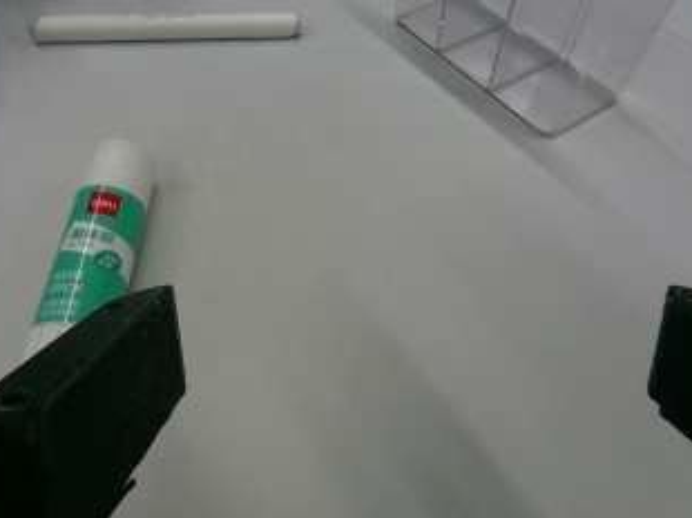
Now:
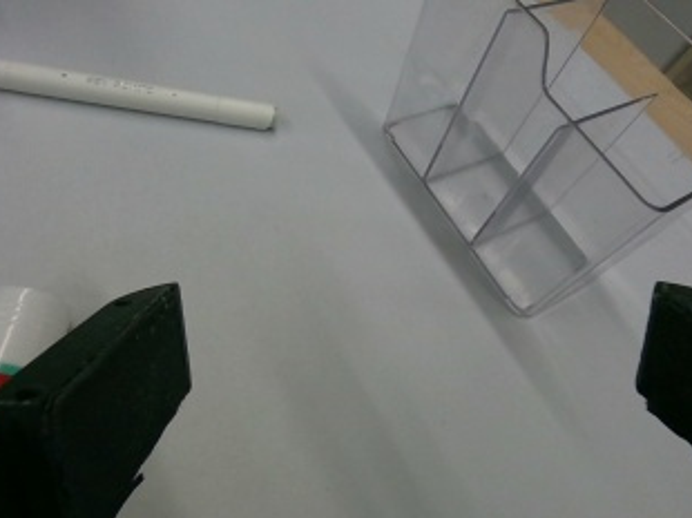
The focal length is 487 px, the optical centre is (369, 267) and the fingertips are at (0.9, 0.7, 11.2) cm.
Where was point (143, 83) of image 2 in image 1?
[186, 13]
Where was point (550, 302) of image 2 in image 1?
[573, 125]
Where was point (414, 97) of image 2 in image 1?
out of view
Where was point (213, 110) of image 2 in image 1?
[246, 26]
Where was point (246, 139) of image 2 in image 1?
[278, 47]
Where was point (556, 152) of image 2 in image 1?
out of view
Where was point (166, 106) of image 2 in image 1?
[208, 30]
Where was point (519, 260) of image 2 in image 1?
[535, 96]
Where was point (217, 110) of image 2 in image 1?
[249, 26]
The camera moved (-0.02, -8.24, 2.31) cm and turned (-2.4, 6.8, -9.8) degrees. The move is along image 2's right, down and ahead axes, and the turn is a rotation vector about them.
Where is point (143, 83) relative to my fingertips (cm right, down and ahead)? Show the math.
Match in image 1: (186, 13)
Lens distortion: small
Without the rotation = (186, 13) rotated by (2.4, -6.8, 9.8) degrees = (164, -62)
Shift in y = -62 − 83 = -145 px
Pixels from centre = -62 − 267 = -329 px
Depth = (focal length × move down − pixels from centre × move ahead) / shift = (487 × (-8.24) − (-329) × 2.31) / (-145) = (-4012.88 − (-759.99)) / (-145) = -3252.89 / (-145) = 22.4 cm
Right of the camera = (x − centre x) × depth / focal length = (143 − 369) × 22.4 / 487 = -10.4 cm
Down from the camera = (y − centre y) × depth / focal length = (83 − 267) × 22.4 / 487 = -8.5 cm
Offset = (right, down, depth) − fingertips = (-10.4, -8.5, 22.4) − (0.9, 0.7, 11.2) = (-11.3, -9.2, 11.2) cm
Would the fingertips close on that exact spot? no
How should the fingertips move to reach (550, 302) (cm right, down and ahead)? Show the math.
Match in image 1: (573, 125)
Lens distortion: small
Without the rotation = (573, 125) rotated by (2.4, -6.8, 9.8) degrees = (532, 140)
Shift in y = 140 − 302 = -162 px
Pixels from centre = 140 − 267 = -127 px
Depth = (focal length × move down − pixels from centre × move ahead) / shift = (487 × (-8.24) − (-127) × 2.31) / (-162) = (-4012.88 − (-293.37)) / (-162) = -3719.51 / (-162) = 23.0 cm
Right of the camera = (x − centre x) × depth / focal length = (550 − 369) × 23.0 / 487 = 8.5 cm
Down from the camera = (y − centre y) × depth / focal length = (302 − 267) × 23.0 / 487 = 1.7 cm
Offset = (right, down, depth) − fingertips = (8.5, 1.7, 23.0) − (0.9, 0.7, 11.2) = (7.6, 1.0, 11.8) cm
Would the fingertips close on that exact spot? no
